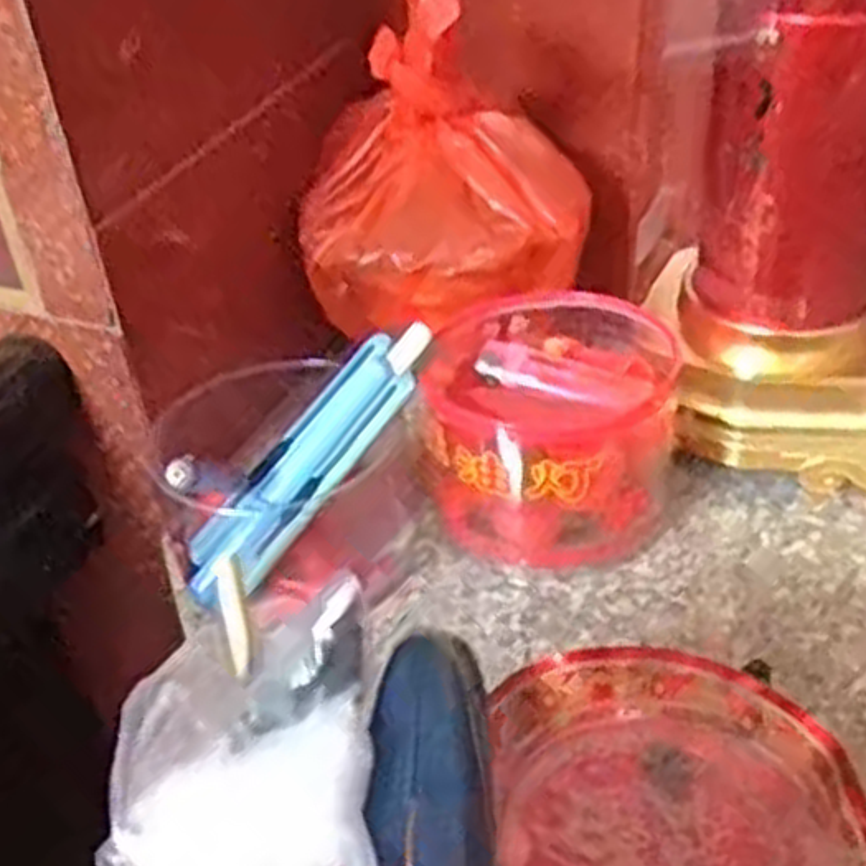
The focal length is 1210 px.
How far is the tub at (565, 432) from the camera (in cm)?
56.4
